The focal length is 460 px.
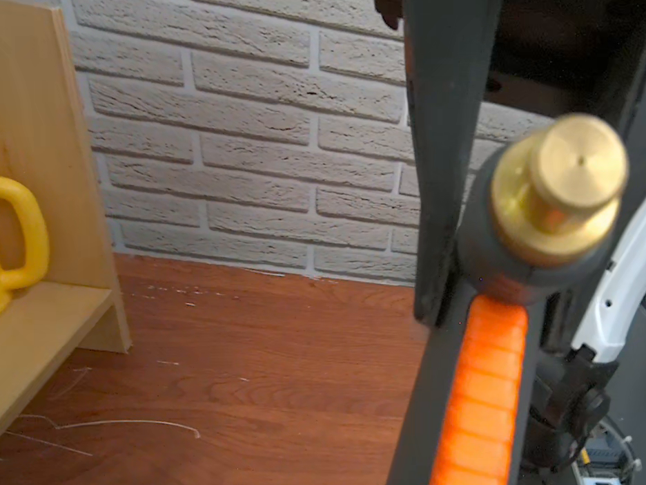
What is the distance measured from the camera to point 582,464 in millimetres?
395

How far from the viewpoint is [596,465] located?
394 mm

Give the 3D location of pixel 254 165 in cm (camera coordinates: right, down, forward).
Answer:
(-8.0, -9.3, 66.5)

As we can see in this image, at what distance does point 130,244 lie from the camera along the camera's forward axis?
0.77 metres

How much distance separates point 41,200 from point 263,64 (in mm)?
269

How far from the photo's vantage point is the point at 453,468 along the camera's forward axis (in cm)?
7.5

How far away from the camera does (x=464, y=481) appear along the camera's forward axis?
0.07m

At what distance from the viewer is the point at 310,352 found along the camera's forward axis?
0.55 meters

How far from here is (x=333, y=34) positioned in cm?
55.8

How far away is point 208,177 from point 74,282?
0.23m

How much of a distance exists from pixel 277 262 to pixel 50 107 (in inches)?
14.64

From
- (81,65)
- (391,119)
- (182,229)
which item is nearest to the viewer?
(391,119)

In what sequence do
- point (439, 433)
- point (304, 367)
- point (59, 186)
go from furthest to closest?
point (304, 367)
point (59, 186)
point (439, 433)

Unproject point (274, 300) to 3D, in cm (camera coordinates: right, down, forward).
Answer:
(-5.4, 7.1, 62.7)

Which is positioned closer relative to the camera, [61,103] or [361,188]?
[61,103]

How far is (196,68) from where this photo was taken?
614mm

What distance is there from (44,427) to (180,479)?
131 millimetres

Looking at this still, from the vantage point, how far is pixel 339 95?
1.942 ft

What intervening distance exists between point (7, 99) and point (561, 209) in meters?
0.44

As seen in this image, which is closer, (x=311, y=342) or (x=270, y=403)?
(x=270, y=403)

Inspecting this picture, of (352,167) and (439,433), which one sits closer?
(439,433)

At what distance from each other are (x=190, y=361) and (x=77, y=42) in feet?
1.19

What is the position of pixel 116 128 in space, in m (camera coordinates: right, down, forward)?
(-0.241, -0.130, 0.672)
